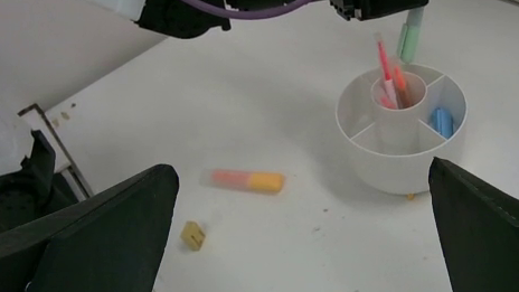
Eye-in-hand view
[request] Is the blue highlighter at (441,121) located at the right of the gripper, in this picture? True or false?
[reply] True.
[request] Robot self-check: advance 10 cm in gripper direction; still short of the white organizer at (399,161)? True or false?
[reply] True.
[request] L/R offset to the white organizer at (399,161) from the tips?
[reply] Right: 9.3 cm.
